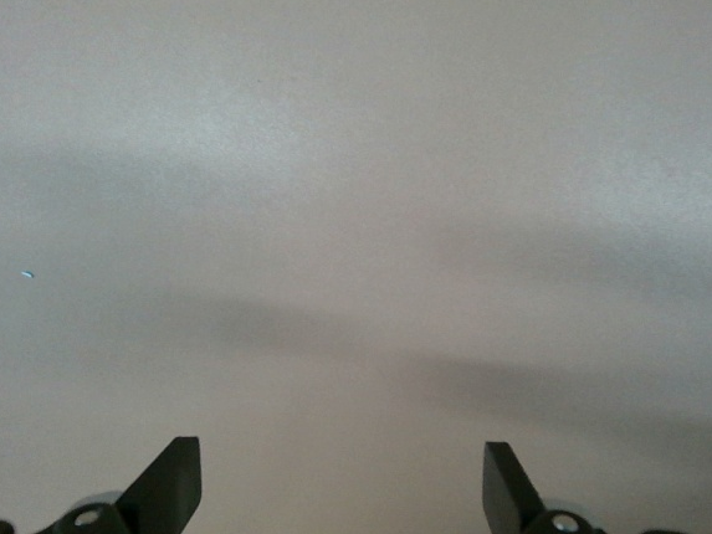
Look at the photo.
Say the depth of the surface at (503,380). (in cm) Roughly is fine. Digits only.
29
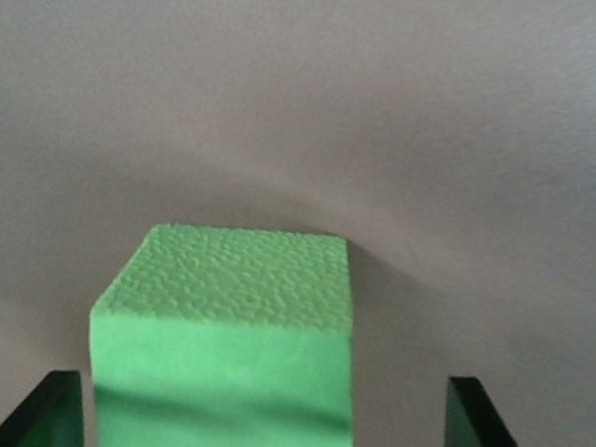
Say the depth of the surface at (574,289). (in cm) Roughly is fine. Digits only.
19
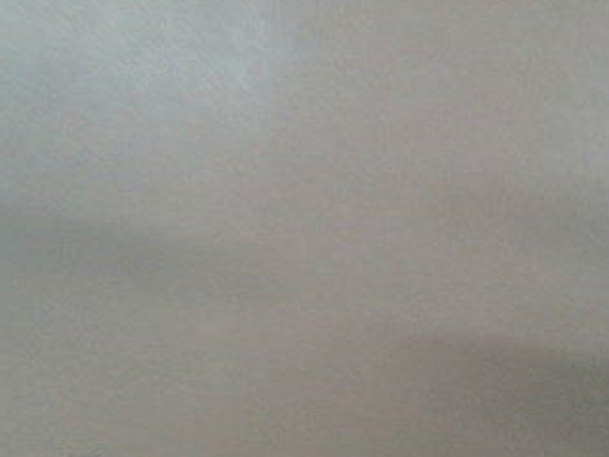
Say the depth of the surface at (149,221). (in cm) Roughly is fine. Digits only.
38
